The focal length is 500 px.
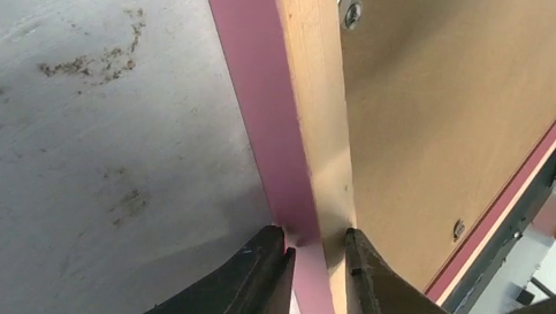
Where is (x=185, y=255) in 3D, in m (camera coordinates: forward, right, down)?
(0.128, -0.023, 0.025)

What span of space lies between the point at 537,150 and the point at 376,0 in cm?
28.5

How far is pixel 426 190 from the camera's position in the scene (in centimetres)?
22.3

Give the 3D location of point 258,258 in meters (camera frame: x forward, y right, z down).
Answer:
(0.113, -0.004, 0.023)

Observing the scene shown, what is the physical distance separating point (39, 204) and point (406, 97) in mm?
122

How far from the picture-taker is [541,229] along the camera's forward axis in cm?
71.0

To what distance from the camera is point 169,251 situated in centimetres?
12.3

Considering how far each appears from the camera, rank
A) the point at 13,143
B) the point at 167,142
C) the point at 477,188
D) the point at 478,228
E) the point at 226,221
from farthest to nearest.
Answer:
the point at 478,228
the point at 477,188
the point at 226,221
the point at 167,142
the point at 13,143

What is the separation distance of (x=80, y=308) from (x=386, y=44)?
0.353 ft

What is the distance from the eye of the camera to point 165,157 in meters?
0.109

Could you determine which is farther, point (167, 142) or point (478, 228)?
point (478, 228)

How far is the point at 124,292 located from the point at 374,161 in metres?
0.094

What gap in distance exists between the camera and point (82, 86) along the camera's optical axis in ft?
0.292

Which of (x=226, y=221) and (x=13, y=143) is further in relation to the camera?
(x=226, y=221)

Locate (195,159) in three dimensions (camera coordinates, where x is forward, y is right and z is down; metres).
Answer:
(0.116, -0.018, 0.001)

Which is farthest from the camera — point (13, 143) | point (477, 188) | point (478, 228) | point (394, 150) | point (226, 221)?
point (478, 228)

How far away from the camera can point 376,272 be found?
0.332 ft

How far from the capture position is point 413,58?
6.49 inches

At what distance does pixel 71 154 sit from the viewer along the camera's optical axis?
0.093 m

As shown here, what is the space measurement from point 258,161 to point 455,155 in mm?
139

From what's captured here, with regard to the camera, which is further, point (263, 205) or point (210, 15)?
point (263, 205)

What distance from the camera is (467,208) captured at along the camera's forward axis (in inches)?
11.42

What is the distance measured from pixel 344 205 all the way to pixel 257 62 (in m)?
0.053
